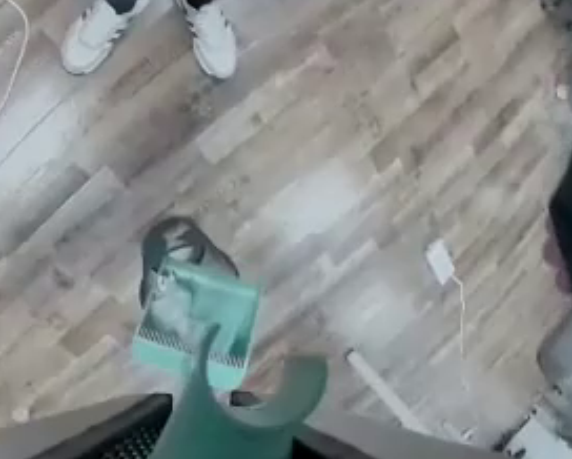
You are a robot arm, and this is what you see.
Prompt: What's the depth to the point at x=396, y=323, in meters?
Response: ~1.51 m

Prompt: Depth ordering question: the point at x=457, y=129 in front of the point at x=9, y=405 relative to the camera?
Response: nope

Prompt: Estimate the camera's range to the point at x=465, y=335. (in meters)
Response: ~1.92 m

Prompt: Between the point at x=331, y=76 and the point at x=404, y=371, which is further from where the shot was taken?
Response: the point at x=404, y=371

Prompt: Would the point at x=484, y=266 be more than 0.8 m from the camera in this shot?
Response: yep

